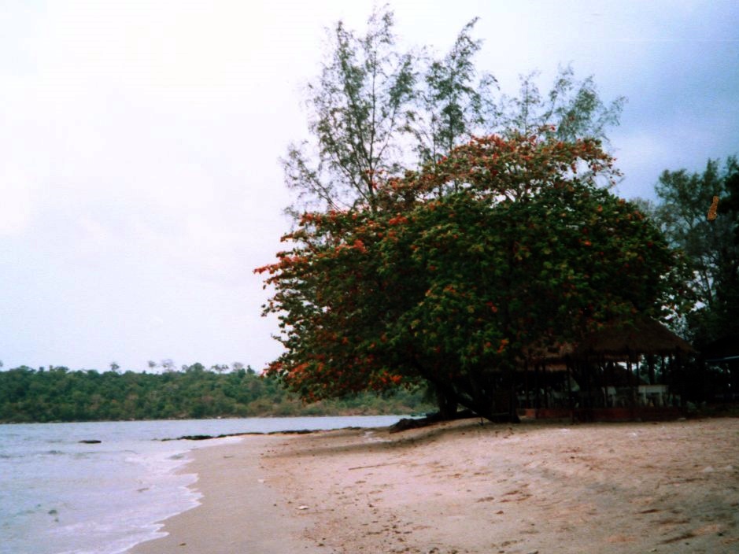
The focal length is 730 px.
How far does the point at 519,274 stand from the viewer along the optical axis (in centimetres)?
1892

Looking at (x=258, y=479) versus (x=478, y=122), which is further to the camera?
(x=478, y=122)

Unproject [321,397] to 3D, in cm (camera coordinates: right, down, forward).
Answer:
(-151, 380, 2316)

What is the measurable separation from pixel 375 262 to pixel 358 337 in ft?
6.83

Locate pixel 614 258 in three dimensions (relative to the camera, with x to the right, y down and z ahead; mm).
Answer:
(6380, -484, 18750)

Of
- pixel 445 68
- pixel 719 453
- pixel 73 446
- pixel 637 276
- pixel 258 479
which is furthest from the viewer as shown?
pixel 73 446

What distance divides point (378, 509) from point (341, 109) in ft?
67.8

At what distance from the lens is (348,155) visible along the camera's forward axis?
92.3 ft

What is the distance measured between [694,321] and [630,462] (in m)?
24.9

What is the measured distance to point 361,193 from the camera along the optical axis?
93.9ft

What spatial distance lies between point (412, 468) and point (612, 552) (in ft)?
25.7

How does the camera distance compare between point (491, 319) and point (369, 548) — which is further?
point (491, 319)

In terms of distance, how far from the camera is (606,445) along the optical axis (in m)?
11.8

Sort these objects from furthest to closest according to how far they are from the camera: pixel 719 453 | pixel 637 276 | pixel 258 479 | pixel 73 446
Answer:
pixel 73 446 > pixel 637 276 > pixel 258 479 > pixel 719 453

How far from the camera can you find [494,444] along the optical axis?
1484cm

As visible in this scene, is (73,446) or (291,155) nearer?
(291,155)

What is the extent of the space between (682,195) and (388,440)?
865 inches

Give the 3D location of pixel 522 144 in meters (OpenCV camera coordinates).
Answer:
(4.51, -3.90, 21.24)

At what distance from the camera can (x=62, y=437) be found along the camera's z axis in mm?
60473

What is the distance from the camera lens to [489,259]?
18.2 m

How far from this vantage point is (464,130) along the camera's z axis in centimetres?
2818

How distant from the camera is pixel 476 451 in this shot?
14160 millimetres

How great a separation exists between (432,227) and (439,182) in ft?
10.8
